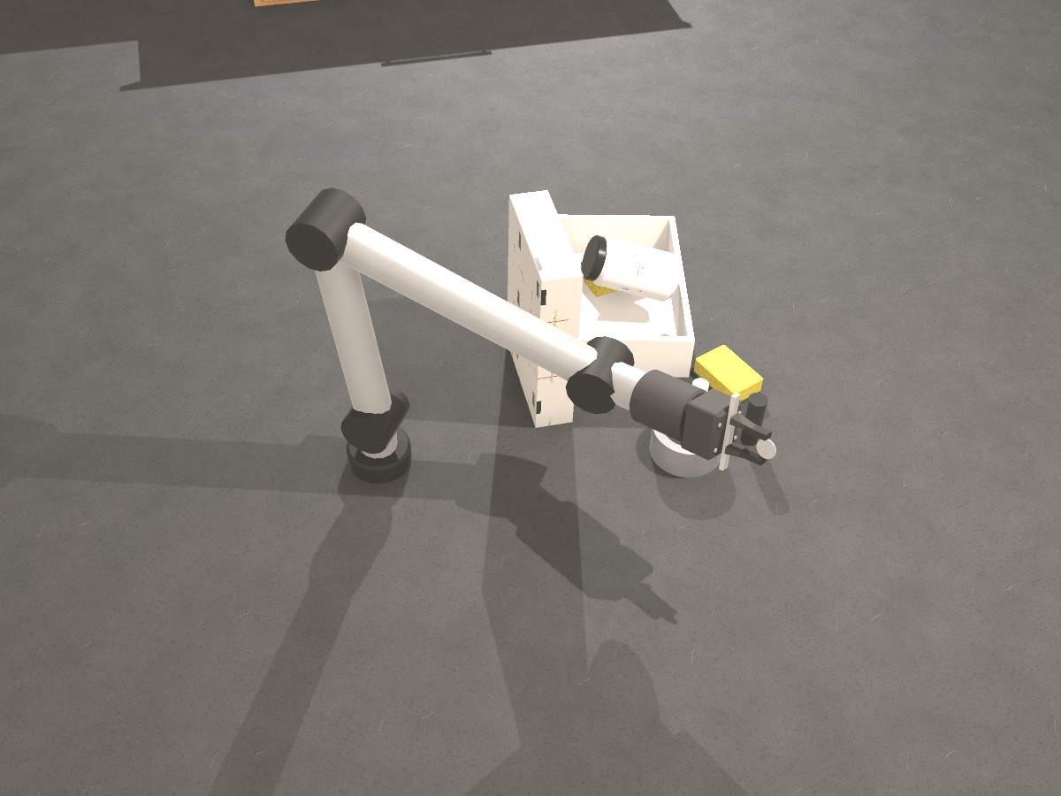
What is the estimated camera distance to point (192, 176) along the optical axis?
7.003 feet

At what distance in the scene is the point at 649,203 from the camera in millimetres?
2113

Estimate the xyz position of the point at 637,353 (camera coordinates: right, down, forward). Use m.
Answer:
(0.159, -0.066, 1.774)

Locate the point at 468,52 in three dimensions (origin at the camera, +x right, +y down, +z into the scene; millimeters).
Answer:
(-128, -707, 2455)

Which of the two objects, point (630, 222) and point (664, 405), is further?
point (630, 222)

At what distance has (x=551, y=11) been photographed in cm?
258.2

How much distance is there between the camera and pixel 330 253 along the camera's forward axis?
1.378 metres

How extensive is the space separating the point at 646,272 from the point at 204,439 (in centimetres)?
68.9

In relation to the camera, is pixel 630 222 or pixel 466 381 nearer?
pixel 466 381

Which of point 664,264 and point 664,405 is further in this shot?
point 664,264

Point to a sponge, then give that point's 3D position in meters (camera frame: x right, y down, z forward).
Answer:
(728, 373), at (0.292, -0.036, 1.771)

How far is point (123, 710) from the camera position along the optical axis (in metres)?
1.401

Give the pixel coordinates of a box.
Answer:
[543,294]

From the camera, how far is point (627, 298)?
1930 mm

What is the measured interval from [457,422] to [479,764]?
0.534 meters

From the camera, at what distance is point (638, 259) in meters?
1.792

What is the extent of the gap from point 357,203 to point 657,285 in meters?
0.563

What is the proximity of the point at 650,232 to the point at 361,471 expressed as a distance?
2.178ft

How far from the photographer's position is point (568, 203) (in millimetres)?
2107
